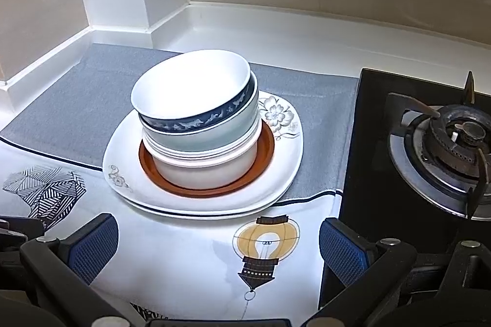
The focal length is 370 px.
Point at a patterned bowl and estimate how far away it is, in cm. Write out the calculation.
Position in the image: (193, 91)
Opposite edges: (134, 108), (251, 75)
Size in the image = √((251 − 134)² + (108 − 75)²) = 122 px
Actual size ≈ 11.4 cm
Distance = focal length × actual size / size in the image = 370 × 11.4 / 122 = 34.6 cm
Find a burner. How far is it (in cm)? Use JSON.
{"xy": [454, 154], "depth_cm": 34.9}
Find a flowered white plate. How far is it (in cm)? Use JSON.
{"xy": [123, 172], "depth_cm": 40.3}
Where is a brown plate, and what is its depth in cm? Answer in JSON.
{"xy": [164, 183], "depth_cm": 38.4}
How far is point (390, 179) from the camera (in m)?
0.383
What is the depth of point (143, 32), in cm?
64.3
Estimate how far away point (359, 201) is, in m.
0.368
